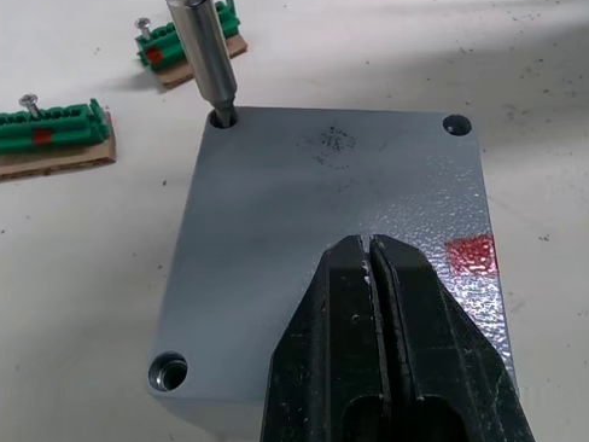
estimated depth of the grey lid at (333,188) - 0.114 m
viewer distance to the spot at pixel (264,35) - 0.224 m
Euclidean distance the spot at pixel (264,35) to the spot at pixel (139,175) - 0.092 m
the spot at pixel (292,368) observed depth - 0.067 m
the spot at pixel (443,161) distance from viewpoint - 0.116 m
